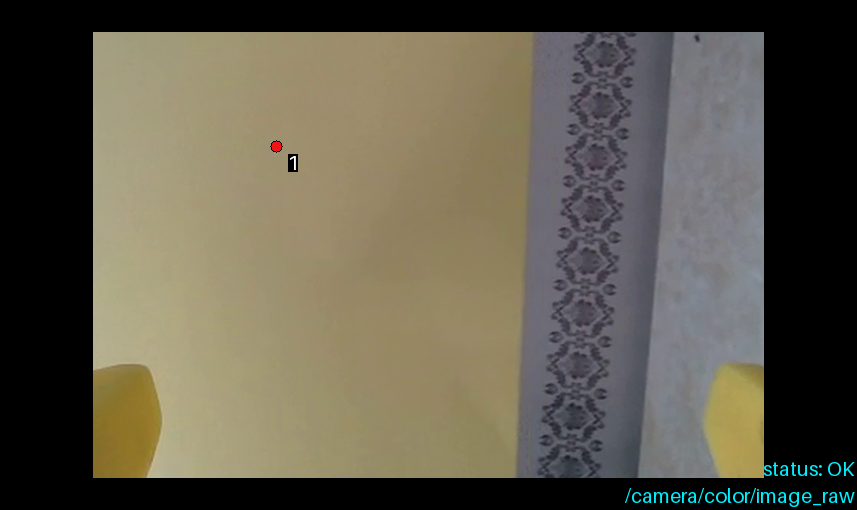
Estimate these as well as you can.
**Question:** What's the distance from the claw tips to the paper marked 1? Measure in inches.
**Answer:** It's 3.1 in.

